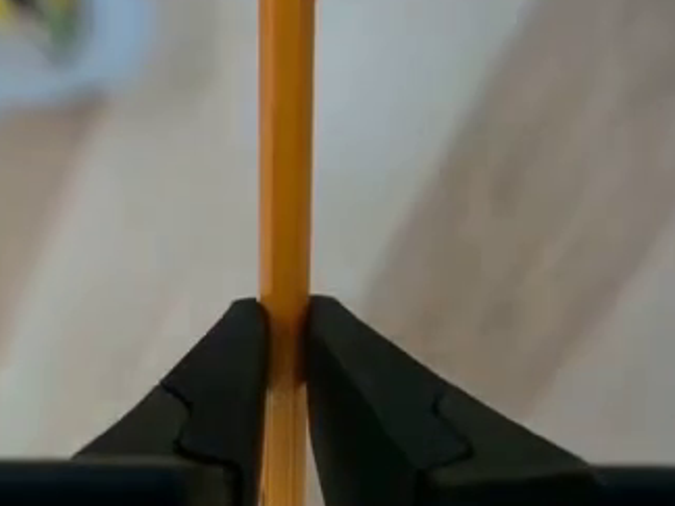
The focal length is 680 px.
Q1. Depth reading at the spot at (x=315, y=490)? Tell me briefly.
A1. Its depth is about 18.0 cm.

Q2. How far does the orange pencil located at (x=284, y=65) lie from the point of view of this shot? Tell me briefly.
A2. It's 9.0 cm away.

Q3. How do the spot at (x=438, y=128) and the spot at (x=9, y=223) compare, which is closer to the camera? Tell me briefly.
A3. Looks like the spot at (x=438, y=128).

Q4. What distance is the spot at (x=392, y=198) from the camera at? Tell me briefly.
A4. About 16.3 cm.

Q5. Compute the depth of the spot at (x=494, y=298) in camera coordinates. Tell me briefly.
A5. Its depth is about 16.1 cm.

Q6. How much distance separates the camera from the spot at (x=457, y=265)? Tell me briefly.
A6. Roughly 16.2 cm from the viewpoint.

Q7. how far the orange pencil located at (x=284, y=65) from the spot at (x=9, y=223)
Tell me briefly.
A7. 13.6 cm

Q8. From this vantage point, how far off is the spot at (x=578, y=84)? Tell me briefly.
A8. 15.0 cm from the camera.

